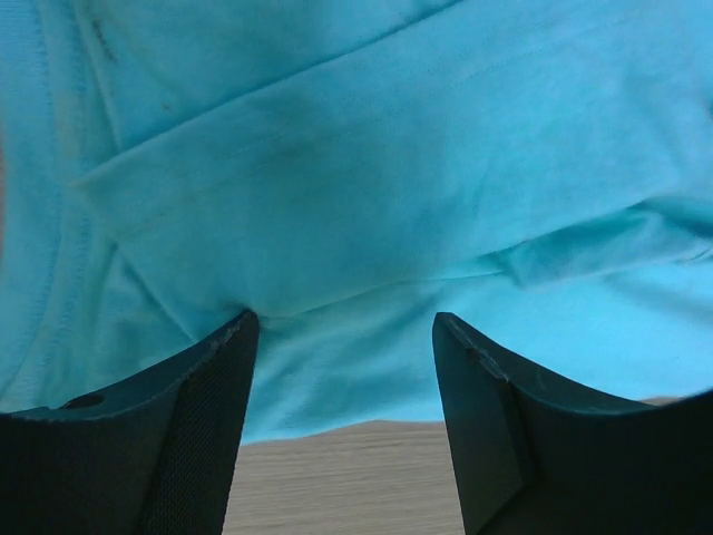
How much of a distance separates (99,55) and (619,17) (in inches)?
6.28

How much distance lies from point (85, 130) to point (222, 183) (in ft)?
0.124

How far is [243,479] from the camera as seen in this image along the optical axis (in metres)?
0.182

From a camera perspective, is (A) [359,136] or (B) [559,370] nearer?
(A) [359,136]

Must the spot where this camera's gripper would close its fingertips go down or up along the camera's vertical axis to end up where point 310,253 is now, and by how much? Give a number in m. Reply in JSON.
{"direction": "up", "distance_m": 0.024}

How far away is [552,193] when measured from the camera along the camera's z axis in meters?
0.158

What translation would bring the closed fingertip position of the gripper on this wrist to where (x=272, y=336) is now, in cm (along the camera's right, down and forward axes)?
(-2.7, 0.5, 0.7)

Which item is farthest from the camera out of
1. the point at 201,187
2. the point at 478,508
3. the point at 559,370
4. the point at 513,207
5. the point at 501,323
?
the point at 559,370

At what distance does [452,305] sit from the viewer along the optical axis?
173mm

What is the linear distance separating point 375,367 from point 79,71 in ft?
0.442

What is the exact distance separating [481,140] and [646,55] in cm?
6.7

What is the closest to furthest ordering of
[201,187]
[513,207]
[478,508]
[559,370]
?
[478,508]
[201,187]
[513,207]
[559,370]

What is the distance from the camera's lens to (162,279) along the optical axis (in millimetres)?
138

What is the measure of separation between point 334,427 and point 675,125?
0.176m

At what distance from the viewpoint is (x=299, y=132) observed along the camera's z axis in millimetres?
132

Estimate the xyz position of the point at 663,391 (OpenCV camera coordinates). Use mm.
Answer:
(161, 64, 228)

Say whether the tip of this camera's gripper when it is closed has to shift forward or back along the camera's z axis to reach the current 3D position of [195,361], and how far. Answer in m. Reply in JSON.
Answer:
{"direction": "back", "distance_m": 0.050}

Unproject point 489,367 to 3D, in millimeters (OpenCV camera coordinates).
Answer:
(29, 21, 96)

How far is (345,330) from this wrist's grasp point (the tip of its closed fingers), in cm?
1.5

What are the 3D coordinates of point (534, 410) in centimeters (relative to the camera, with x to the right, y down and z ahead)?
(2.9, 2.3, 7.1)

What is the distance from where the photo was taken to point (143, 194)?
0.127m

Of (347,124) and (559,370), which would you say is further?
(559,370)

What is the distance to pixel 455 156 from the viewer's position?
14.8 cm

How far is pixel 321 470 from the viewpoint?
0.192 m

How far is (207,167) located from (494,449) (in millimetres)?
107

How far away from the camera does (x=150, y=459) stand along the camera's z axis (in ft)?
0.232

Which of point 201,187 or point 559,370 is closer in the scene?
point 201,187
